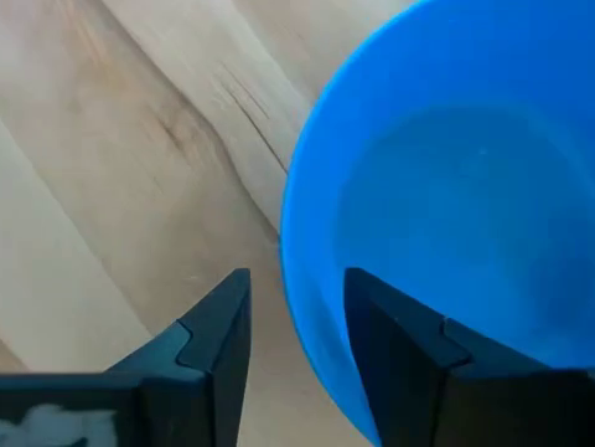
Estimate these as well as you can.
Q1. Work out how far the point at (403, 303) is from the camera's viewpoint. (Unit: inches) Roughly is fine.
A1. Close to 3in.

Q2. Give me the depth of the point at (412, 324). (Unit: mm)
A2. It's 75mm away.

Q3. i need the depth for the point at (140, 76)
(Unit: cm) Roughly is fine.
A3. Close to 14cm.

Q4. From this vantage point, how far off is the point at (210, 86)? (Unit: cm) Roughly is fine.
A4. It's about 14cm away.

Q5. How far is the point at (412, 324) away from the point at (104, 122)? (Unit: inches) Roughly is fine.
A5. About 5in, straight-line.

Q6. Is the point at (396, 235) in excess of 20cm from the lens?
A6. no

